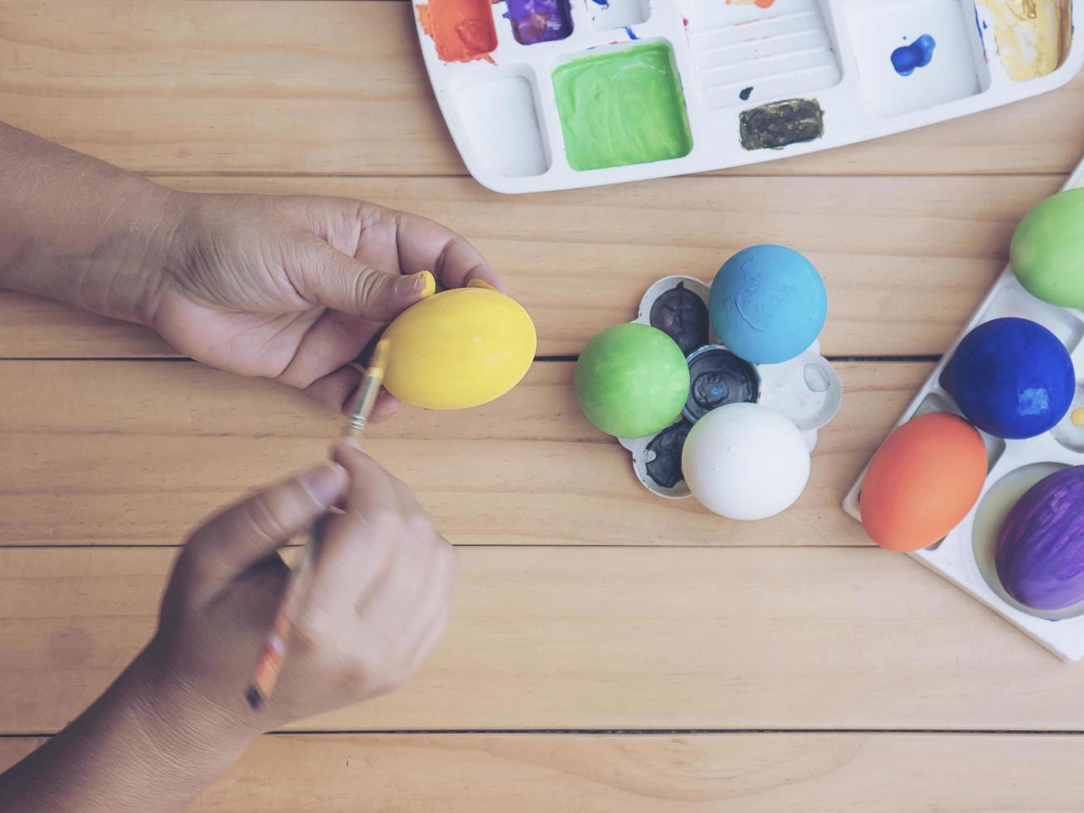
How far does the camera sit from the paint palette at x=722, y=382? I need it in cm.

53.2 centimetres

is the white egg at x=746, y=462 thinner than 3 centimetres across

No

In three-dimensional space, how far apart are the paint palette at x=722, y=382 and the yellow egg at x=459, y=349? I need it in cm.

12.2 centimetres

